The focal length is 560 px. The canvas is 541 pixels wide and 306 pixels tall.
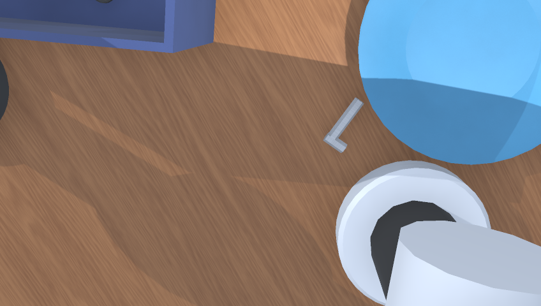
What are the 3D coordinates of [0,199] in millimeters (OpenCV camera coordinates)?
(-259, 45, 537)

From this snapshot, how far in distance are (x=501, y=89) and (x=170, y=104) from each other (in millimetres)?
294

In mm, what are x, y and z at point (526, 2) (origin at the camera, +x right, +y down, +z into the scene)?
(216, -127, 472)

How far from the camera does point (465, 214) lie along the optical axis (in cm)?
48.5

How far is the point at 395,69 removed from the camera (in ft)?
1.590

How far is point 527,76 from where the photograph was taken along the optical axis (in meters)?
0.486

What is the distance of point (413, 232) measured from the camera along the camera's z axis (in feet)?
1.160

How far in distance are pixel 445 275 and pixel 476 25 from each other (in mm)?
263

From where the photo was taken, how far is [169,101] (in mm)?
508

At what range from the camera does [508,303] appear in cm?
28.9

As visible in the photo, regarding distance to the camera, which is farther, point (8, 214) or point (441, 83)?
point (8, 214)

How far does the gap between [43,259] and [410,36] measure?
406 mm

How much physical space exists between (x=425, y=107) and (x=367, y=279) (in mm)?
162

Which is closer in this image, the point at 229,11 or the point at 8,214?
the point at 229,11

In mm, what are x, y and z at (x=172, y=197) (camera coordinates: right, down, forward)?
(-93, 42, 529)

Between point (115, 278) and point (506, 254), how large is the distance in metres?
0.370

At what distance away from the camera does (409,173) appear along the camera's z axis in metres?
0.479

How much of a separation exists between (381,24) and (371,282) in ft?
0.746

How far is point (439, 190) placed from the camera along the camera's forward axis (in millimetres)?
481

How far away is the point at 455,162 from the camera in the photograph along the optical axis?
487mm
